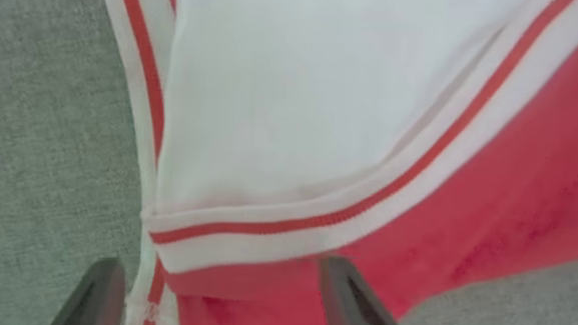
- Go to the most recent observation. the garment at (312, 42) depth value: 130 mm
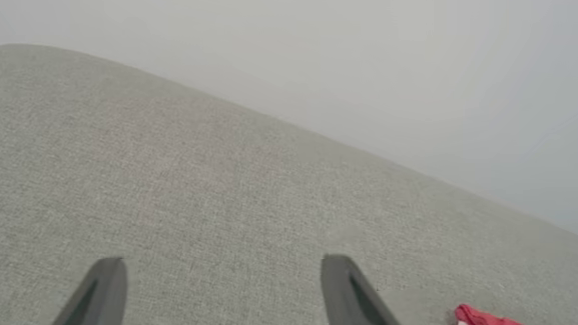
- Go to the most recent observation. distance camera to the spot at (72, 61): 446 mm
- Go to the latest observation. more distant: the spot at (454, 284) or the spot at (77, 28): The spot at (77, 28)
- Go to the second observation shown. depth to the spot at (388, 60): 645 mm
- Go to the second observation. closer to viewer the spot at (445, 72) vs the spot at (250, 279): The spot at (250, 279)
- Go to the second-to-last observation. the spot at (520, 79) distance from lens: 140 mm
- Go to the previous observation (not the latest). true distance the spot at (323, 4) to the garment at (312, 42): 10 mm
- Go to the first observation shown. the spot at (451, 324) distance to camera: 159 mm
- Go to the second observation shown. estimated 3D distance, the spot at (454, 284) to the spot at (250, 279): 147 mm
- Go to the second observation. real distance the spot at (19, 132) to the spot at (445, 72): 512 mm
